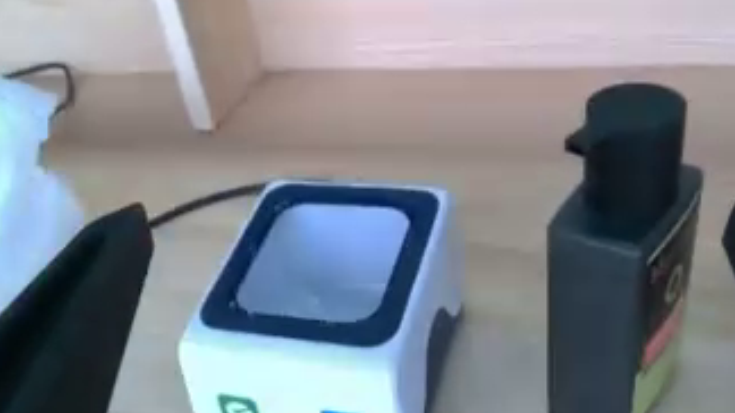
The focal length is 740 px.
From where the picture was taken, the spot at x=355, y=407 is about 9.7 in away.
Measured from the camera, the spot at x=103, y=196 is 19.3 in away.
Going straight from the spot at x=103, y=196 to the spot at x=722, y=141 covers 15.1 in.
The z-distance from the camera to the spot at x=82, y=323 is 3.7 in.
The camera sees the spot at x=175, y=391 at a depth of 12.4 in.
Of the two, the spot at x=75, y=3 and the spot at x=722, y=141, the farther is the spot at x=75, y=3.
The distance from the camera to the spot at x=620, y=352 is 9.5 in.
